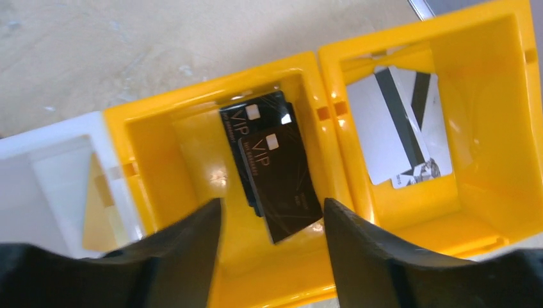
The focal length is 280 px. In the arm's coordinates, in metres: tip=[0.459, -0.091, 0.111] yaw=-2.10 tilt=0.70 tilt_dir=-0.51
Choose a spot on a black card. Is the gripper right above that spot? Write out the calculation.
Black card: pixel (272, 147)
Spot straight below the gripper: (275, 181)
Offset right in the picture ~ -0.003 m
Offset up in the picture ~ 0.026 m
Picture right, in the arm's axes = (cos(yaw), sin(yaw)) = (cos(-2.10), sin(-2.10)) = (-0.505, -0.863)
Picture up, in the arm's axes = (-sin(yaw), cos(yaw)) = (0.863, -0.505)
Move = offset right * picture right + offset up * picture up = -0.003 * (-0.505, -0.863) + 0.026 * (0.863, -0.505) = (0.024, -0.011) m
New position = tip + move = (0.459, -0.091) + (0.024, -0.011) = (0.483, -0.102) m
Length of the move = sqrt(0.024**2 + (-0.011)**2) = 0.026 m
Lined up (within 0.02 m)? 0.026 >= 0.02, so no
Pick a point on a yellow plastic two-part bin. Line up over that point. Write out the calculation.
Yellow plastic two-part bin: pixel (464, 213)
Spot straight below the gripper: (275, 181)
Offset right in the picture ~ 0.168 m
Offset up in the picture ~ -0.033 m
Picture right, in the arm's axes = (cos(yaw), sin(yaw)) = (cos(-2.10), sin(-2.10)) = (-0.505, -0.863)
Picture up, in the arm's axes = (-sin(yaw), cos(yaw)) = (0.863, -0.505)
Move = offset right * picture right + offset up * picture up = 0.168 * (-0.505, -0.863) + (-0.033) * (0.863, -0.505) = (-0.113, -0.128) m
New position = tip + move = (0.459, -0.091) + (-0.113, -0.128) = (0.346, -0.219) m
Length of the move = sqrt((-0.113)**2 + (-0.128)**2) = 0.171 m
Lined up to begin with (within 0.02 m)? 0.171 >= 0.02, so no
